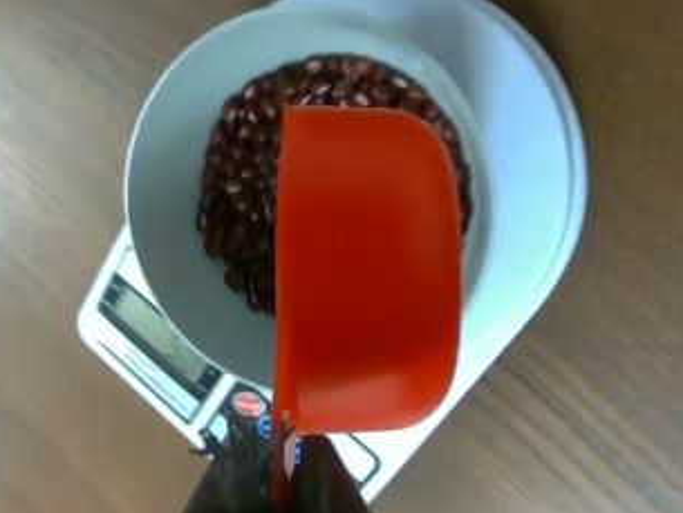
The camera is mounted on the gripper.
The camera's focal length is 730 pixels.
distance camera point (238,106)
10.0 in
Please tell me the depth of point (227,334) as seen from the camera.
9.8 in
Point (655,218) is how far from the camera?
10.6 in
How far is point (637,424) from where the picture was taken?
11.2 in
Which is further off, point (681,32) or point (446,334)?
point (681,32)
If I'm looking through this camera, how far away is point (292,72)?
9.7 in
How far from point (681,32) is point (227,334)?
7.5 in
